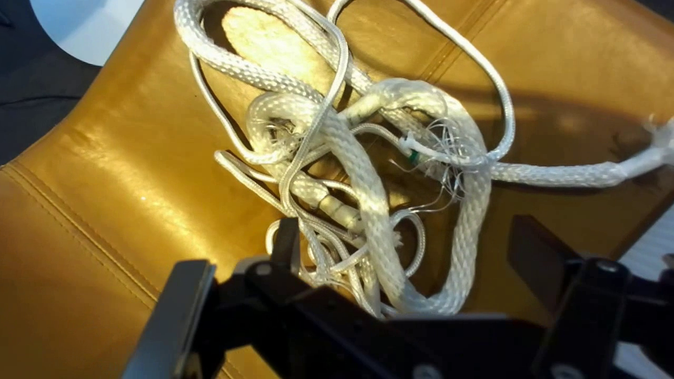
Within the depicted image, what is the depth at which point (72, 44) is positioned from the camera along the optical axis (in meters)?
1.095

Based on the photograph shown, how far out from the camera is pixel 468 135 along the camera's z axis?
26.1 centimetres

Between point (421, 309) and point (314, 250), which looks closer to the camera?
point (421, 309)

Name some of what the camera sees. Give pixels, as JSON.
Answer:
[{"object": "tangled white rope", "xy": [374, 205]}]

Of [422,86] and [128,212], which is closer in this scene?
[422,86]

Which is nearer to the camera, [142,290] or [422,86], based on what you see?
[422,86]

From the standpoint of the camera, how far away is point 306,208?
1.002 feet

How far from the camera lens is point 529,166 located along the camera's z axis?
274mm

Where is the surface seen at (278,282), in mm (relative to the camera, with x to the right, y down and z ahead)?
(-16, 26, 107)

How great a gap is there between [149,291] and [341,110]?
0.688ft

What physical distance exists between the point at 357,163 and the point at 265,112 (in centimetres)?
8.0

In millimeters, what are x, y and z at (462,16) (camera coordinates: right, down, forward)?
(93, -129, 287)

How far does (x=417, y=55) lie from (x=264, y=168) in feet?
0.483

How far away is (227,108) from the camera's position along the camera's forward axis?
314mm

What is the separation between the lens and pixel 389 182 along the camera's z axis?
0.299 m

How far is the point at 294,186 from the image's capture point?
292 mm

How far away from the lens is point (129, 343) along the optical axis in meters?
0.277

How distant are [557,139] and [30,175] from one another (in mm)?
399
